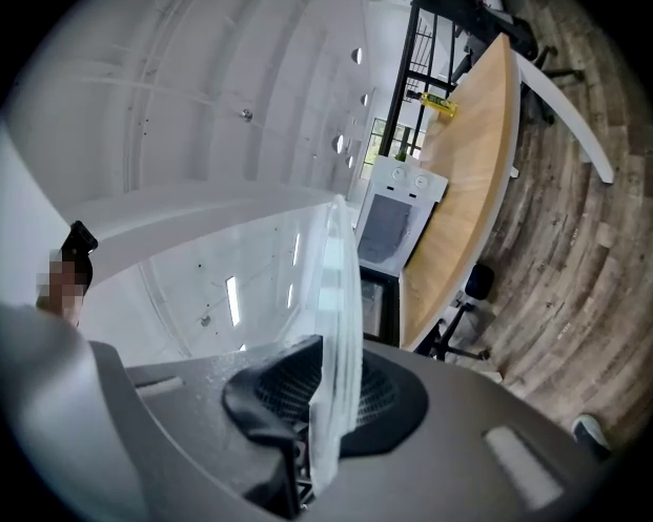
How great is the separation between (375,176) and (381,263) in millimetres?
338

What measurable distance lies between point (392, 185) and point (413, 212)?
5.38 inches

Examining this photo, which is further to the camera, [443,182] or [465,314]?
[465,314]

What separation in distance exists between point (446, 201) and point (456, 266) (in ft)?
0.764

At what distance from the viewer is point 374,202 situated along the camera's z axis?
51.5 cm

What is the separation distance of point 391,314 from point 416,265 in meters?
0.195

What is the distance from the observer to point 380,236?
579mm

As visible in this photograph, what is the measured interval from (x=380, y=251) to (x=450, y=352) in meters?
0.905

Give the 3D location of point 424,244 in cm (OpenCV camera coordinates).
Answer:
(33.9, -5.7, 49.4)

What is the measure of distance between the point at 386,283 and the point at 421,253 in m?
0.176

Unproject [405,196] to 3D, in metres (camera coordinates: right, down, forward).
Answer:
(0.258, -0.209, 0.463)

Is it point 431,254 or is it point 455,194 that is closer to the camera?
point 455,194

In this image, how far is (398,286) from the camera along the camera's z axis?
22.92 inches

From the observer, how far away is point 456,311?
980 millimetres

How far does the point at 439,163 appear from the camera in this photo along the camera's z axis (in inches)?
18.82

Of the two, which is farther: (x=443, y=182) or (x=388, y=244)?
(x=388, y=244)

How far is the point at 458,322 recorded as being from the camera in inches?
36.01

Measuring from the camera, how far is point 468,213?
0.916 ft

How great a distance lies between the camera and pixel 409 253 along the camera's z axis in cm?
56.1

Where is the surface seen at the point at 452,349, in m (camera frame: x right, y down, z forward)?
(0.823, 0.587, 0.796)

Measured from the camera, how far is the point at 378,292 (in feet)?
1.870
